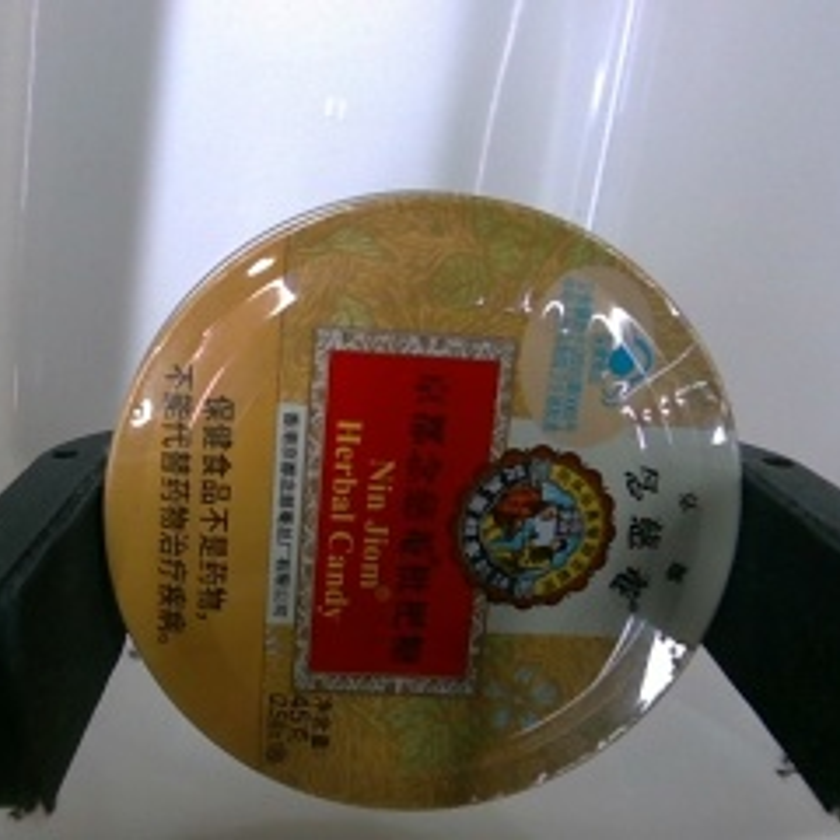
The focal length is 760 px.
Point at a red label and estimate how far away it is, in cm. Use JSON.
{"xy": [407, 432], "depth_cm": 7.6}
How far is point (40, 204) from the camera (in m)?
0.19
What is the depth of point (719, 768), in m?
0.27
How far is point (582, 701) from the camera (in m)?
0.08
